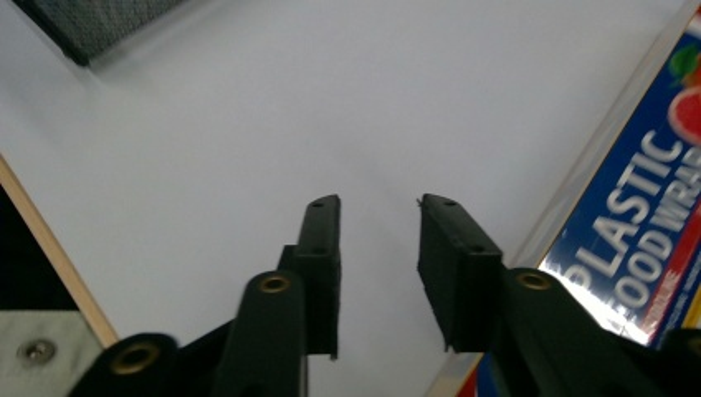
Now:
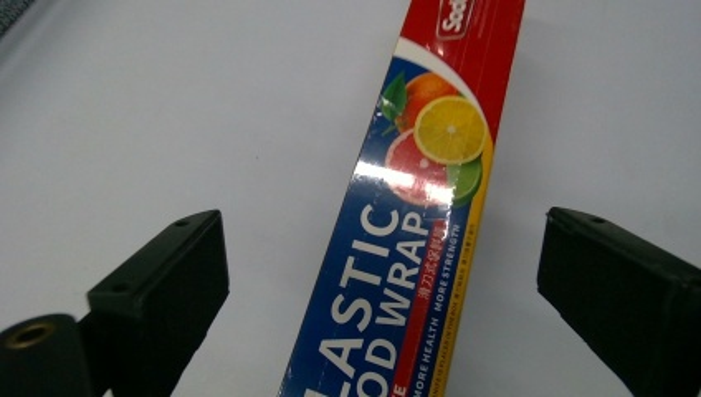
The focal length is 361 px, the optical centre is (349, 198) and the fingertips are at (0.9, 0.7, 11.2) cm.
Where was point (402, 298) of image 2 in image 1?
[681, 208]
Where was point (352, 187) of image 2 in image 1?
[638, 115]
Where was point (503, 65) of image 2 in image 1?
out of view
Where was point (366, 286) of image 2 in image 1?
[644, 191]
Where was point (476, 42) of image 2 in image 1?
out of view
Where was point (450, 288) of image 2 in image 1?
out of view
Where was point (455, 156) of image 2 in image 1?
out of view
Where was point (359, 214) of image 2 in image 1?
[642, 135]
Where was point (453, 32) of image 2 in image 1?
out of view
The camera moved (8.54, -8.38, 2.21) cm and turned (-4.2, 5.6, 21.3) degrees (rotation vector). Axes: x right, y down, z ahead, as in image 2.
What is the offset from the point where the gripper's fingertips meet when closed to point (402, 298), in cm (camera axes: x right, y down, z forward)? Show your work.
Match in image 1: (681, 208)
Lens distortion: small
Corrected for the turn = (681, 208) rotated by (4.2, -5.6, -21.3) degrees = (603, 75)
Shift in y = 75 − 298 = -223 px
Pixels from centre = 75 − 198 = -123 px
Depth = (focal length × move down − pixels from centre × move ahead) ÷ shift = (361 × (-8.38) − (-123) × 2.21) ÷ (-223) = (-3025.18 − (-271.83)) ÷ (-223) = -2753.35 ÷ (-223) = 12.3 cm
Right of the camera = (x − centre x) × depth ÷ focal length = (402 − 349) × 12.3 ÷ 361 = 1.8 cm
Down from the camera = (y − centre y) × depth ÷ focal length = (298 − 198) × 12.3 ÷ 361 = 3.4 cm
Offset = (right, down, depth) − fingertips = (1.8, 3.4, 12.3) − (0.9, 0.7, 11.2) = (0.9, 2.7, 1.1) cm
Between the fingers? no
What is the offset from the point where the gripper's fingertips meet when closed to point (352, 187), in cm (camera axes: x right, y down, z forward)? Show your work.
Match in image 1: (638, 115)
Lens distortion: small
Corrected for the turn = (638, 115) rotated by (4.2, -5.6, -21.3) degrees = (541, 3)
Shift in x = 541 − 352 = 189 px
Pixels from centre = 541 − 349 = 192 px
Depth = (focal length × move right − pixels from centre × move ahead) ÷ shift = (361 × 8.54 − 192 × 2.21) ÷ 189 = (3082.94 − 424.32) ÷ 189 = 2658.62 ÷ 189 = 14.1 cm
Right of the camera = (x − centre x) × depth ÷ focal length = (352 − 349) × 14.1 ÷ 361 = 0.1 cm
Down from the camera = (y − centre y) × depth ÷ focal length = (187 − 198) × 14.1 ÷ 361 = -0.4 cm
Offset = (right, down, depth) − fingertips = (0.1, -0.4, 14.1) − (0.9, 0.7, 11.2) = (-0.8, -1.1, 2.9) cm
Between the fingers? no
